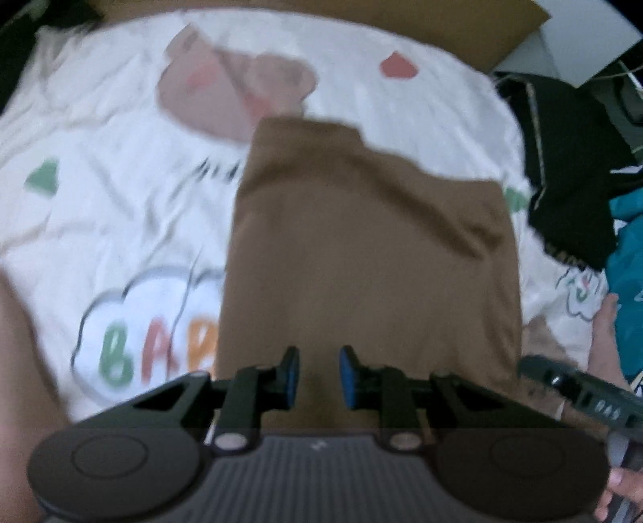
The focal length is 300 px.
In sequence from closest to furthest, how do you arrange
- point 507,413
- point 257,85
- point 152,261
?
point 507,413, point 152,261, point 257,85

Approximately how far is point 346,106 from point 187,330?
0.959ft

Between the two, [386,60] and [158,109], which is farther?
[386,60]

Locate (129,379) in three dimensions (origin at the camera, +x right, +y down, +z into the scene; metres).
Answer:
(-0.145, 0.077, 0.175)

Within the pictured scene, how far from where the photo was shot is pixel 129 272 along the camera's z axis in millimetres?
195

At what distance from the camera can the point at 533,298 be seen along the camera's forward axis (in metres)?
0.299

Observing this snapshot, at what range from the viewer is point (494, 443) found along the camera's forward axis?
48 millimetres

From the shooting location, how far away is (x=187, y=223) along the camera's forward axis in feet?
0.739

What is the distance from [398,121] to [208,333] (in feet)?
1.036

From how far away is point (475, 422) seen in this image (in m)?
0.060

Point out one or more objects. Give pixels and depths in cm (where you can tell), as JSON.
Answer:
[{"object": "white cartoon-print sheet", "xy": [121, 201], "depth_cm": 21.5}, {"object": "brown garment", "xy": [370, 262]}]

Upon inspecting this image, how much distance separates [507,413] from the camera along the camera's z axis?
0.061 m

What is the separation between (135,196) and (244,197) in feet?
0.363

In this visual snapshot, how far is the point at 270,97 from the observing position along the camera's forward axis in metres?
0.283

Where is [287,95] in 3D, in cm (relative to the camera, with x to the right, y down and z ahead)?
(-4.3, -20.5, 28.9)

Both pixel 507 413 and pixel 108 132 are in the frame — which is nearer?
pixel 507 413

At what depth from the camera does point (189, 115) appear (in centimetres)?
24.9

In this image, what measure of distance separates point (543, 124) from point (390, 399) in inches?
18.33
